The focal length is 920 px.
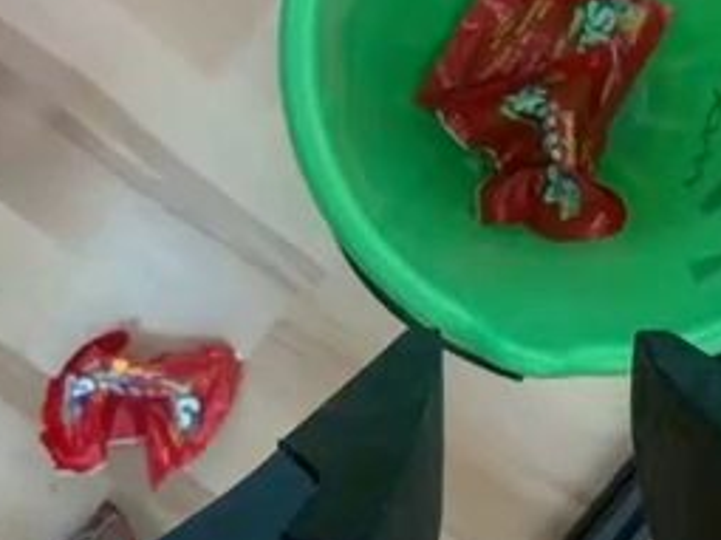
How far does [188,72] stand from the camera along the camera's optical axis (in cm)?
36.5

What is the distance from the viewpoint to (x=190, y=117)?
0.367 metres

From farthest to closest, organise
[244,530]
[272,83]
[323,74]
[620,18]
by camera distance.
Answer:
1. [272,83]
2. [620,18]
3. [323,74]
4. [244,530]

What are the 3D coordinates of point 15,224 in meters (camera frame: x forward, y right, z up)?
(0.376, -0.132, 0.018)

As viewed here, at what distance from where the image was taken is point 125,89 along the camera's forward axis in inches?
14.44

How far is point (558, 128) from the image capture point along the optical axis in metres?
0.319

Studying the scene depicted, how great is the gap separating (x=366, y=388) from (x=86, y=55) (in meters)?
0.310

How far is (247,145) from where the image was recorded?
368 mm

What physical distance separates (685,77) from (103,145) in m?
0.227

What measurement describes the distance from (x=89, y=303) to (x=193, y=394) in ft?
0.190

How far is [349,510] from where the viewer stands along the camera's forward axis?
2.65 inches

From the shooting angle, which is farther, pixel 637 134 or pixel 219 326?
pixel 219 326

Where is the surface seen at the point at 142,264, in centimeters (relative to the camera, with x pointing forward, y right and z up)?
(37.6, -8.4, 0.3)

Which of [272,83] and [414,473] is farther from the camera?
[272,83]

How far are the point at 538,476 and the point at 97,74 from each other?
0.239 m

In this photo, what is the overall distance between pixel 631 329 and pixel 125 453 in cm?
22.4

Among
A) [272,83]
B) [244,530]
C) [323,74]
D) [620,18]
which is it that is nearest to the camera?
[244,530]

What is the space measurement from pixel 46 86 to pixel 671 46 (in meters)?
0.242

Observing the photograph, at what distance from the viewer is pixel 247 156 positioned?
369mm

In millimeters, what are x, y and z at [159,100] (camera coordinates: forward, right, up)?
(367, -77, 66)

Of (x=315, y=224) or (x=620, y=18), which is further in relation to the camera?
(x=315, y=224)

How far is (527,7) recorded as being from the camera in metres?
0.339

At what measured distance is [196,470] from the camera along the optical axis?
1.270 ft
